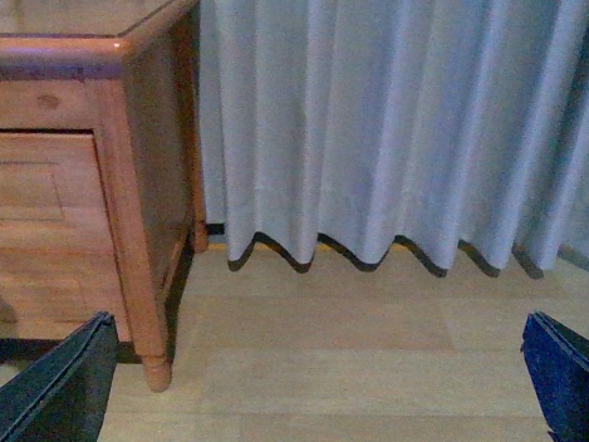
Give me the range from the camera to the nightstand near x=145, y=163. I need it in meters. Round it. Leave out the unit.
0.55
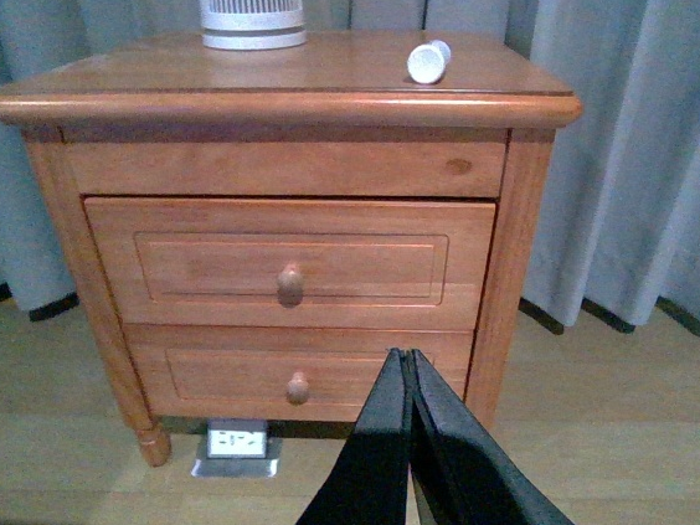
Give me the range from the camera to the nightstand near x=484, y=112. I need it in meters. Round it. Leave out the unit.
0.39
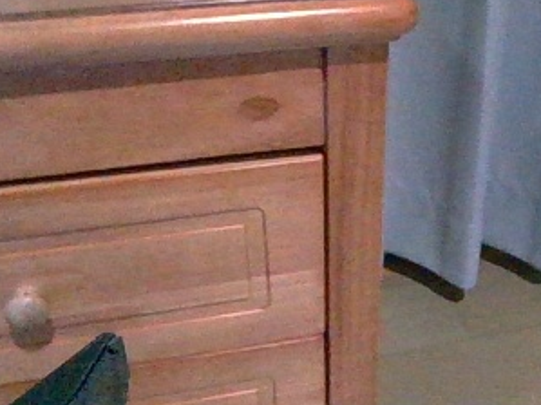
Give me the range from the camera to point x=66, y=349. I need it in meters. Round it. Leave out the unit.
0.50
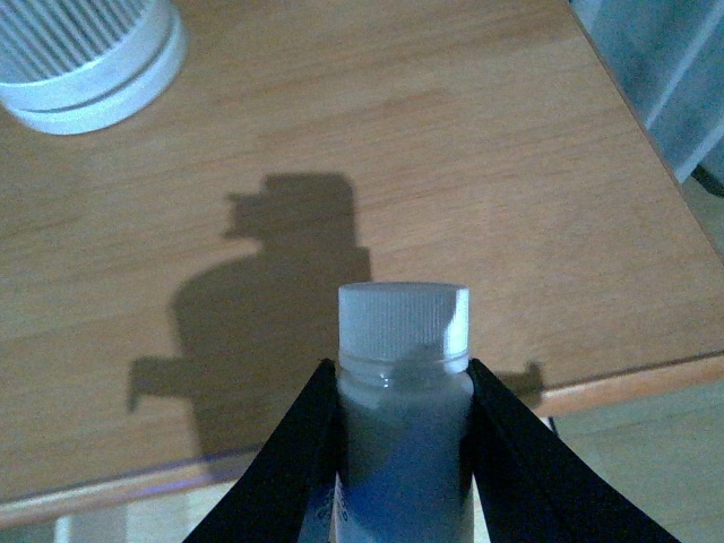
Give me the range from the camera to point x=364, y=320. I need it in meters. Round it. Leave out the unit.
0.08
